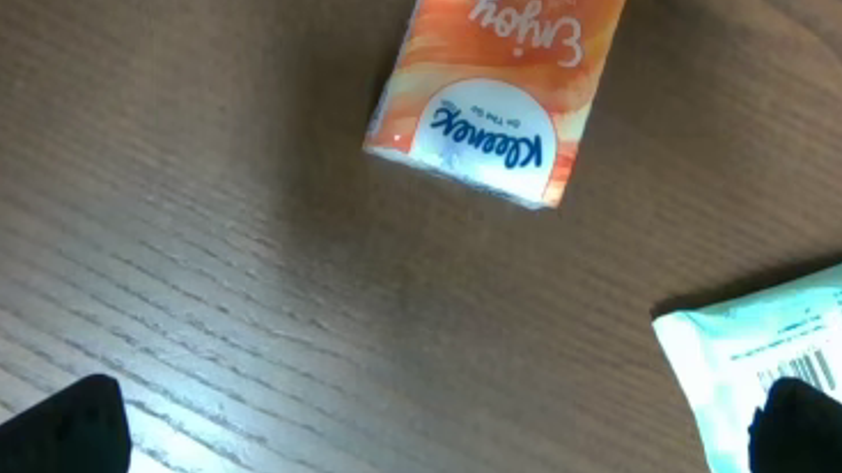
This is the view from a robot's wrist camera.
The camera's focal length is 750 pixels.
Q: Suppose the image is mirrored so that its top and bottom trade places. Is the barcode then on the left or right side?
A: right
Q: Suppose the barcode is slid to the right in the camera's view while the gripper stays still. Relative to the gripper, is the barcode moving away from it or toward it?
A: away from it
